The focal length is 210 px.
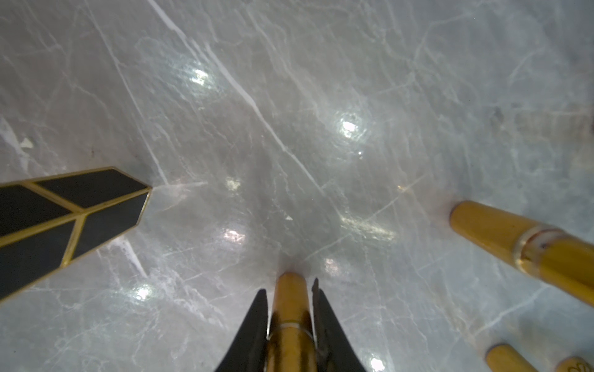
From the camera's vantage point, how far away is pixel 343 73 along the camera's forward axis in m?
0.099

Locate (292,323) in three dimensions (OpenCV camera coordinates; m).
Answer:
(0.001, 0.051, 0.081)

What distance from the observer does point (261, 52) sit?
0.097 metres

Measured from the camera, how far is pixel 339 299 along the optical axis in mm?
119

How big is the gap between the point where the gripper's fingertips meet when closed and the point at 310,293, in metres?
0.026

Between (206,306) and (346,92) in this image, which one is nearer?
(346,92)

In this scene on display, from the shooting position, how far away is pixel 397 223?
111 millimetres

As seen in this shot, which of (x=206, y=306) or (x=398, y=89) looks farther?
(x=206, y=306)

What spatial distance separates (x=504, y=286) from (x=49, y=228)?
205 mm

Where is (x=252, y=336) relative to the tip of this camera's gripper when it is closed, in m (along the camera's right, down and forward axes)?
(-0.013, -0.004, -0.028)

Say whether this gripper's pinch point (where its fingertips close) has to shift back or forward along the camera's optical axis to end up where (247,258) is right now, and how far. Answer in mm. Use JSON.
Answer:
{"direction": "forward", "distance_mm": 20}

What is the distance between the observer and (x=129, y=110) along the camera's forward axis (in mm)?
102

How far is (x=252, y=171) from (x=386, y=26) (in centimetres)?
8.9

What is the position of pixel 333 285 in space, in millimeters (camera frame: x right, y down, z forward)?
(24, 55, 118)

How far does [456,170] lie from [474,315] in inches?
3.22

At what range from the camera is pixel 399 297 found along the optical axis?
119 mm

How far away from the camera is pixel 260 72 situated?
99 millimetres

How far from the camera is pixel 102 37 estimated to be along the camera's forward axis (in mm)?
97

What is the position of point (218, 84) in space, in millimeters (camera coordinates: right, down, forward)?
(-35, -43, 100)

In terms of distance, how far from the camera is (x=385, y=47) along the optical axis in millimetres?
97

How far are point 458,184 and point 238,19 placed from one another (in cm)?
13.1

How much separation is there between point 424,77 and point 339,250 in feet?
0.297

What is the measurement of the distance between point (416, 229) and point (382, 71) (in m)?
0.078

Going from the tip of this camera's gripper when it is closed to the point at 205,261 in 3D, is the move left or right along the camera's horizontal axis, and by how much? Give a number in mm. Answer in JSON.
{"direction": "left", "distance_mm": 48}
